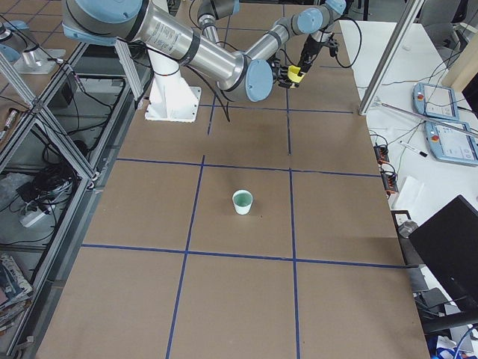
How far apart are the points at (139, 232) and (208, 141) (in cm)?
52.8
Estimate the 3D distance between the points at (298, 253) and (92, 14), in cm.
92.5
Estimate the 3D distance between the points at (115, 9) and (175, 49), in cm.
15.9
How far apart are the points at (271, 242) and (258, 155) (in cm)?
42.4
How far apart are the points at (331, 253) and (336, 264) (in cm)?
4.4
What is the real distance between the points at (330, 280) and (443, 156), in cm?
93.7
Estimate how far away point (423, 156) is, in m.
1.415
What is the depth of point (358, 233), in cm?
106.4
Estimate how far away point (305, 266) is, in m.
0.990
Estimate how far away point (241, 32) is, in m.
1.924
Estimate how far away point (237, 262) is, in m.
1.002
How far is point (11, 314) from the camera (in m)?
1.506
